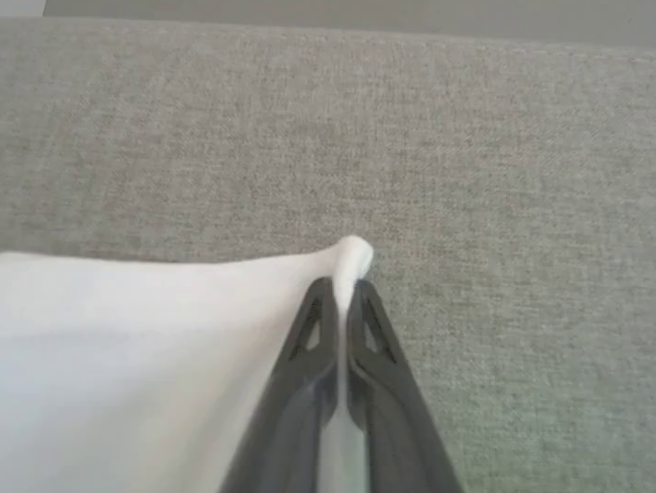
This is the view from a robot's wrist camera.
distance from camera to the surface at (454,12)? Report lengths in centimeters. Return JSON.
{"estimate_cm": 52.9}
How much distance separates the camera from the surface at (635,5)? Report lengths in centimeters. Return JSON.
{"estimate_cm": 53.1}
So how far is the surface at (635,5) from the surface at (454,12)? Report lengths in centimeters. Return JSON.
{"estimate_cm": 21.6}
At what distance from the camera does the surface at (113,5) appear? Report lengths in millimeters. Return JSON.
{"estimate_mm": 536}
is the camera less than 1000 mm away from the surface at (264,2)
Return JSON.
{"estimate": true}
